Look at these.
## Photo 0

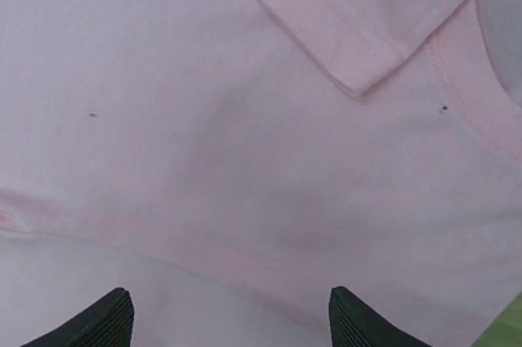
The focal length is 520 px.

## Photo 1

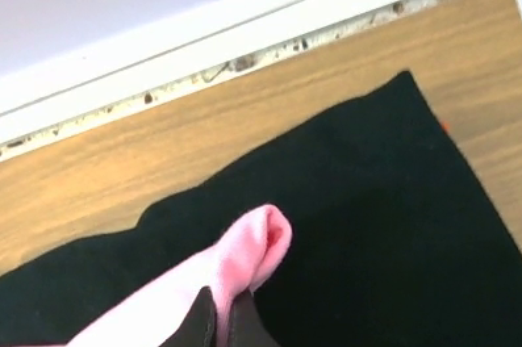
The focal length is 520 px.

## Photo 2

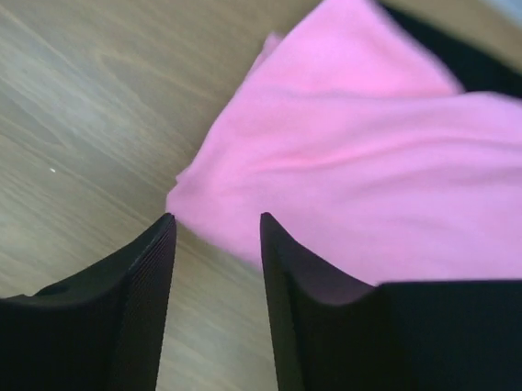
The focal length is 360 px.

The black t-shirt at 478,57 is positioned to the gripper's right.
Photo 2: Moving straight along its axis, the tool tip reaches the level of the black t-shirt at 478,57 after 17.4 centimeters.
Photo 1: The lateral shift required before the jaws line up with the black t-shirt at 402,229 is 5.8 centimeters to the right.
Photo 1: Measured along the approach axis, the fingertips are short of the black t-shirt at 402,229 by 3.3 centimeters.
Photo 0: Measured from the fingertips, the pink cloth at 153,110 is 10.5 centimeters away.
